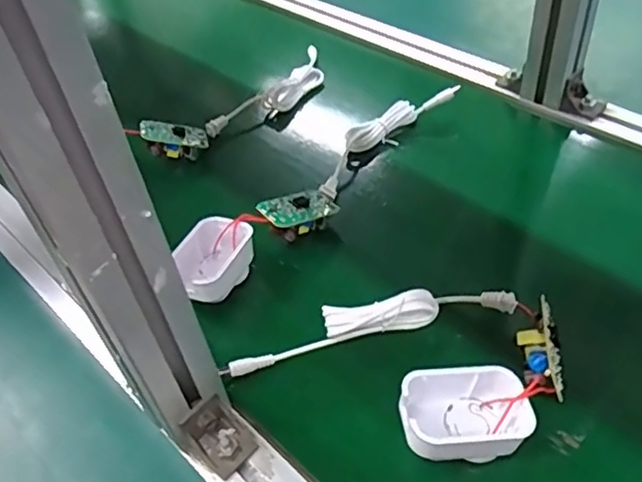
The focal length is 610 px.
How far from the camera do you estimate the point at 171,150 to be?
1.861 ft

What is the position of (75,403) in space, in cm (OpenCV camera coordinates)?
(-16.1, 10.7, 39.9)

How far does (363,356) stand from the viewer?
41.2cm

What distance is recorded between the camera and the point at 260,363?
1.327 feet

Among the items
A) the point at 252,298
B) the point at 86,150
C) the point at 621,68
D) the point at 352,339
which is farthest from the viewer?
the point at 621,68

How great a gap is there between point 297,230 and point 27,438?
0.23 meters

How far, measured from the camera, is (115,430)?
0.38 m

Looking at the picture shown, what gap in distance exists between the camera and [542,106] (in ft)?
1.91

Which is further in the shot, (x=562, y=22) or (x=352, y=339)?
(x=562, y=22)

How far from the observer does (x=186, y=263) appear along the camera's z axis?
45.5 cm

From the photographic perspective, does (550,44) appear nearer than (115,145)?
No

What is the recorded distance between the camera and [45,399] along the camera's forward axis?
0.40 meters

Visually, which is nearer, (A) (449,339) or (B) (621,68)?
(A) (449,339)

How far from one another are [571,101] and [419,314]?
295 millimetres

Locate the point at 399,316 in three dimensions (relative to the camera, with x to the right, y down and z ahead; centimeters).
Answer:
(5.3, 5.1, 40.7)

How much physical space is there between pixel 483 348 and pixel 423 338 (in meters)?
0.04

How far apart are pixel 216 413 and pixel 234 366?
0.131ft

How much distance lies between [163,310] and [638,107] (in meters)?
0.55

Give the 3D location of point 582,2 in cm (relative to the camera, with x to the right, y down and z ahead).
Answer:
(22.0, -20.1, 51.0)

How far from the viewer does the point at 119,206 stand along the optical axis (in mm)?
244

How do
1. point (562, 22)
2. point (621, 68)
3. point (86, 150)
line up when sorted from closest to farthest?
1. point (86, 150)
2. point (562, 22)
3. point (621, 68)

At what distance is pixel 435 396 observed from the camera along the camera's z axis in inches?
14.40

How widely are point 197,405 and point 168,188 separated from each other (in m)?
0.29
